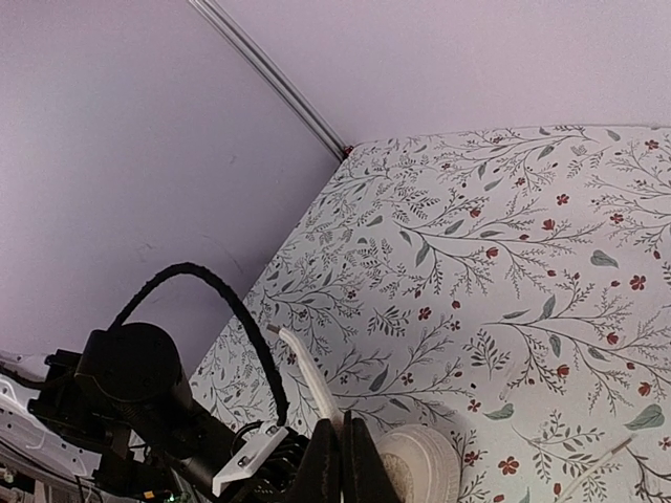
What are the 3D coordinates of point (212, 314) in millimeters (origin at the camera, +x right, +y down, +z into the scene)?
(-265, 139, 720)

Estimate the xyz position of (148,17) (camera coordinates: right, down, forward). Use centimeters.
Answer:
(-37.5, -46.1, 53.8)

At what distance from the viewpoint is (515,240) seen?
1.225 feet

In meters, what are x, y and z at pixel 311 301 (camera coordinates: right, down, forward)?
(-0.039, 0.080, 0.545)

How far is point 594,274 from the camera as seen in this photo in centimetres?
28.4

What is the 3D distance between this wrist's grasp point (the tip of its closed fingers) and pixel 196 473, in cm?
18.4

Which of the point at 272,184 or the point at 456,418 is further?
the point at 272,184

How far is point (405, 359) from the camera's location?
376mm

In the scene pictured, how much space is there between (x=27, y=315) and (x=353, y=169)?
72.3 cm

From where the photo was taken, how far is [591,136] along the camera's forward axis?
373 mm

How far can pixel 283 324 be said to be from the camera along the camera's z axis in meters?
0.55

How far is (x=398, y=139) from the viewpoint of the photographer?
0.68 meters

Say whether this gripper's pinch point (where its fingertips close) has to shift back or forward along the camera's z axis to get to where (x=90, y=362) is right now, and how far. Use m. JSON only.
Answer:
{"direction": "forward", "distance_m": 0.086}

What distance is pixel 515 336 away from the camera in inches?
12.11

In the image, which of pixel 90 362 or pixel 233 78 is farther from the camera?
pixel 233 78

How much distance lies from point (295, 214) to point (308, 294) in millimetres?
298

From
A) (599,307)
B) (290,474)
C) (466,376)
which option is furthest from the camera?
(466,376)

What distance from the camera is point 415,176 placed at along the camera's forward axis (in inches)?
22.54

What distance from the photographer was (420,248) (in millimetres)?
467

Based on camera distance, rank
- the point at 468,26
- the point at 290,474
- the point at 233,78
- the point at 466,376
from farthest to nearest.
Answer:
the point at 233,78 > the point at 468,26 > the point at 466,376 > the point at 290,474

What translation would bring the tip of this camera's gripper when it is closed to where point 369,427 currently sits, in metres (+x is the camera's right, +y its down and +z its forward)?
(0.033, 0.136, 0.254)

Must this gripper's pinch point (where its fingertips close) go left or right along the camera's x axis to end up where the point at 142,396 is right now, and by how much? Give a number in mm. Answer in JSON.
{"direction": "left", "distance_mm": 114}

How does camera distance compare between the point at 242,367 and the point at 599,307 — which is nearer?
the point at 599,307

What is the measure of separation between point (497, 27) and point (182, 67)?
0.57 meters

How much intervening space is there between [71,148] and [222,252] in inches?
14.77

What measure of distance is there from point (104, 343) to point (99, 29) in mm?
639

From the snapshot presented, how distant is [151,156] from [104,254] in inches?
8.11
